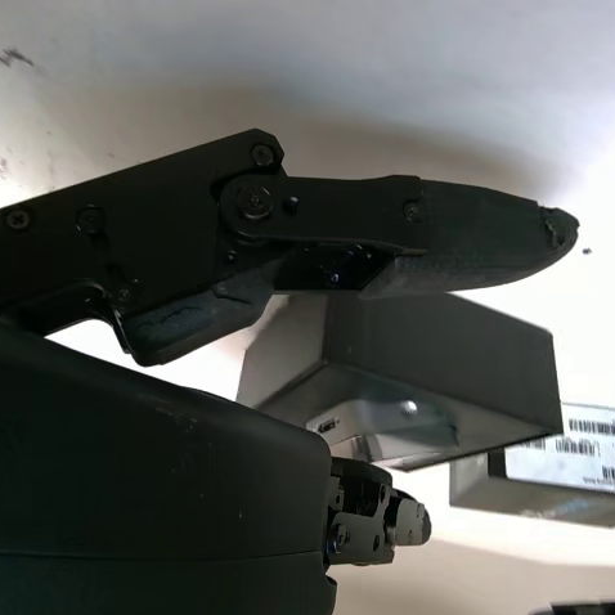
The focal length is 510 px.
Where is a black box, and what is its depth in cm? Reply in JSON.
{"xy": [409, 382], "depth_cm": 14.5}
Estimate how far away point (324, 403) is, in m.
0.164
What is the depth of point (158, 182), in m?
0.080
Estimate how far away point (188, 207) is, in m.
0.081
